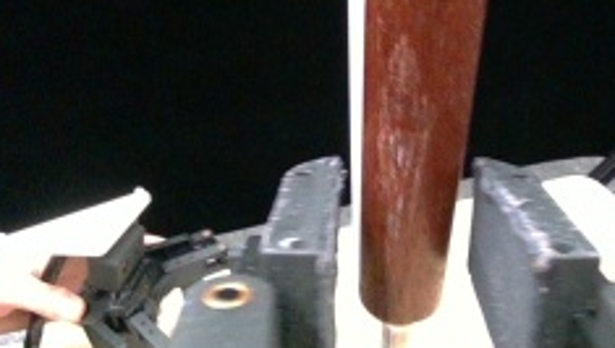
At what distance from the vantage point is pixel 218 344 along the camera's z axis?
0.206 feet

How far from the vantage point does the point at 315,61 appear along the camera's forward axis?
103.0 centimetres

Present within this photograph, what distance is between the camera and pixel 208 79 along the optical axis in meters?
0.998

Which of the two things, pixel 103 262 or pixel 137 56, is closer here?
pixel 103 262

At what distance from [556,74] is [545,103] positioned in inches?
2.79

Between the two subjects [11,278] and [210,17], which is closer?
[11,278]

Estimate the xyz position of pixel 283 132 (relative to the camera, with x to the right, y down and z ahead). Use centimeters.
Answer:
(-4.3, -8.1, 109.2)

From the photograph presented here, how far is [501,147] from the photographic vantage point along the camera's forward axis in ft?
4.306

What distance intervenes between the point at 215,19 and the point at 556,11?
0.710 metres

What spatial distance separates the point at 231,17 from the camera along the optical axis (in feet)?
3.118

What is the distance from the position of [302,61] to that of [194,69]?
188 mm

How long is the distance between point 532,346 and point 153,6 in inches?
36.51

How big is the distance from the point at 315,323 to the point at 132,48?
0.936 m

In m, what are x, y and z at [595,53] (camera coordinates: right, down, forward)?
(0.655, -0.274, 1.238)

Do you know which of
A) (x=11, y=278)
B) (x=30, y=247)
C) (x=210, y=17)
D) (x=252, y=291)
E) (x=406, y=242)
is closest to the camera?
(x=252, y=291)

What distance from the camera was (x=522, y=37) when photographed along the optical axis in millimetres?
1165

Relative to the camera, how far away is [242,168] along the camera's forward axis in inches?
43.73

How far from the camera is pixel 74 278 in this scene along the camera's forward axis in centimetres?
38.5

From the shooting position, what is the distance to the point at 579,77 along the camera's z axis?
4.144 ft

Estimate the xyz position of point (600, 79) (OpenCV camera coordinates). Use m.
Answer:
(0.690, -0.222, 1.281)

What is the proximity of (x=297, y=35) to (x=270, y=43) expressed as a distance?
0.157 feet

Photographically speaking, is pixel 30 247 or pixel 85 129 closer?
pixel 30 247

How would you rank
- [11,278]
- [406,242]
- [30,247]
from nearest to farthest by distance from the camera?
1. [406,242]
2. [30,247]
3. [11,278]
